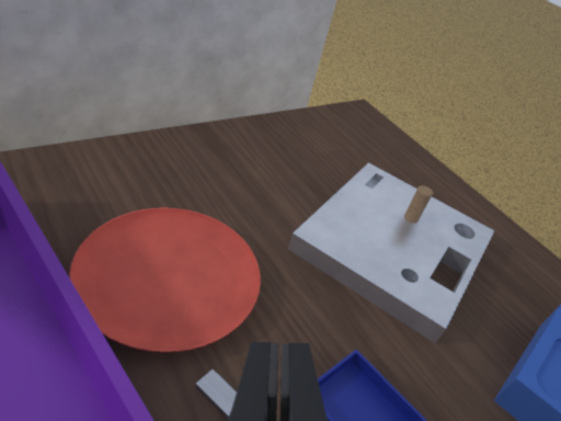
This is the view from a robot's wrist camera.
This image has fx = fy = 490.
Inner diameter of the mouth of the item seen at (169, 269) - 5 inches
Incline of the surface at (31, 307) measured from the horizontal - 0 deg
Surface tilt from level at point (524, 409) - 90 deg
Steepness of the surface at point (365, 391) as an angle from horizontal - 0 deg
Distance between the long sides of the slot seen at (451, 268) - 1 inch
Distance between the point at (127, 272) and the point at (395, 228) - 9 inches
